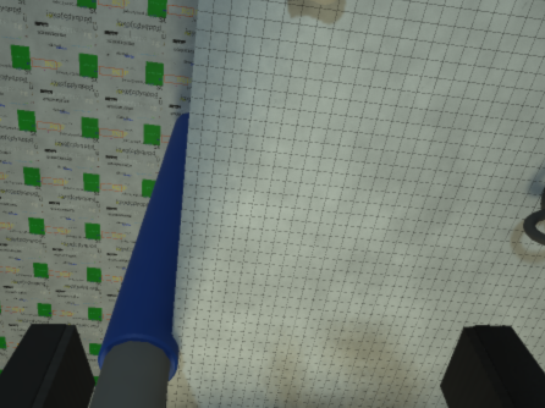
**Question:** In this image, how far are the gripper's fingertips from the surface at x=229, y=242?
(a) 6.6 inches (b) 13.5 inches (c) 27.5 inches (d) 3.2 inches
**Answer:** (b) 13.5 inches

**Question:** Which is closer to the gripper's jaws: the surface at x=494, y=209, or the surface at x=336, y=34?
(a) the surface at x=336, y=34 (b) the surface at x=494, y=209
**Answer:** (a) the surface at x=336, y=34

